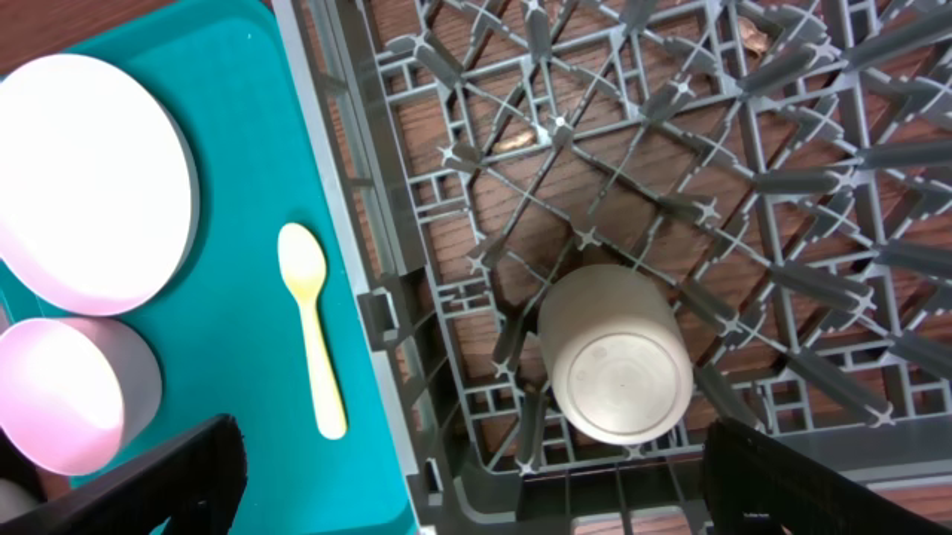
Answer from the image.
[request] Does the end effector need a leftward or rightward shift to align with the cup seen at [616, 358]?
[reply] Right
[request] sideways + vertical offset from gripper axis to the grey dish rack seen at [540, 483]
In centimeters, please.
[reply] Right: 4.4 cm, then down: 18.5 cm
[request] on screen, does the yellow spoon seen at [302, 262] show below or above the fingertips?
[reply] Above
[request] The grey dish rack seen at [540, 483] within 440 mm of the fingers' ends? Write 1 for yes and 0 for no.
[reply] 1
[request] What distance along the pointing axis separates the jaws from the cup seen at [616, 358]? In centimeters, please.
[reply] 9.0 cm
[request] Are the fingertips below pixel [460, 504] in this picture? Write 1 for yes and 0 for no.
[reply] 0
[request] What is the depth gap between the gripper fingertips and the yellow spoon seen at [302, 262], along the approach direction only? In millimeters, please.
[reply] 231 mm
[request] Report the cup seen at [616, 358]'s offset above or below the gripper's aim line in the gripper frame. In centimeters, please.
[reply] Down: 4.4 cm
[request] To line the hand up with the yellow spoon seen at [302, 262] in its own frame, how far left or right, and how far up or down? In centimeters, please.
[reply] Left: 11.8 cm, then down: 6.5 cm
